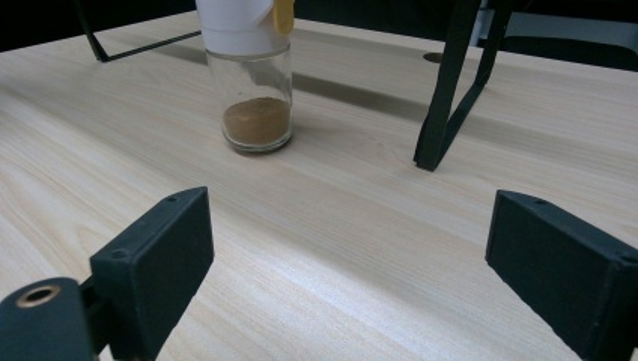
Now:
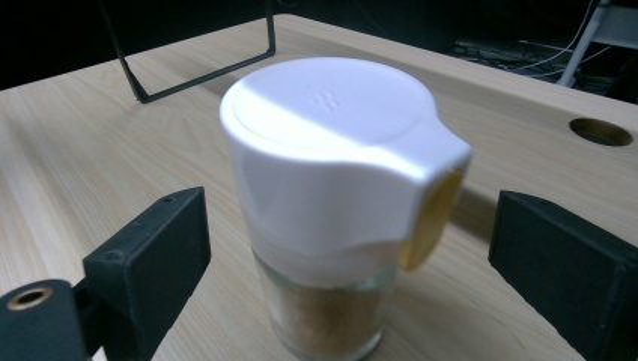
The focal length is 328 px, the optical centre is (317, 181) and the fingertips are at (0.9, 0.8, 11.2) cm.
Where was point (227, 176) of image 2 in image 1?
[187, 95]
